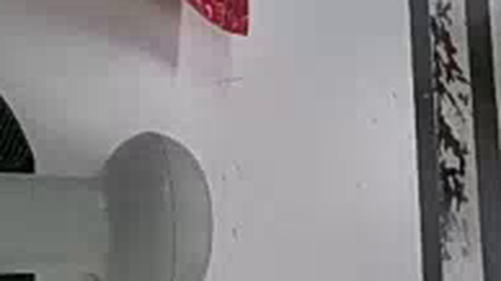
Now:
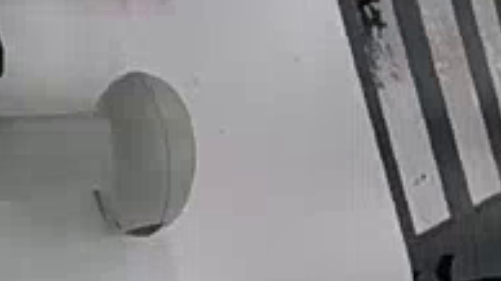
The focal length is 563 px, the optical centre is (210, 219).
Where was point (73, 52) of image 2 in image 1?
[90, 100]
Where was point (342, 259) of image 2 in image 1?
out of view
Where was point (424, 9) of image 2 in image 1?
out of view
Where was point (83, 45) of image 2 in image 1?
[106, 96]
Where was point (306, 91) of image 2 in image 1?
[355, 227]
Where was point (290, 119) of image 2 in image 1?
[328, 253]
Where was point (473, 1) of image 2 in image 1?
out of view
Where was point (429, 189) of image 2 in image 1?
out of view
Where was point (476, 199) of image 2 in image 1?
out of view
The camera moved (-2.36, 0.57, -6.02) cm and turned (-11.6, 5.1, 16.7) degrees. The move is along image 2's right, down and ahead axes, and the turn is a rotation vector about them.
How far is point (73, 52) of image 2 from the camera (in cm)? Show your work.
In image 1: (90, 100)
Lens distortion: small
Without the rotation = (90, 100) rotated by (11.6, -5.1, -16.7) degrees = (-22, 23)
Disparity in x = -22 - 73 = -95 px
Pixels from centre = -22 - 210 = -232 px
Depth = (focal length × move right - pixels from centre × move ahead) / disparity = (563 × (-2.36) - (-232) × (-6.02)) / (-95) = (-1328.68 - 1396.64) / (-95) = -2725.32 / (-95) = 28.7 cm
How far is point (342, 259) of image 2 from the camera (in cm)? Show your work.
In image 1: out of view, so can't triangulate
Depth ≈ 43.6 cm
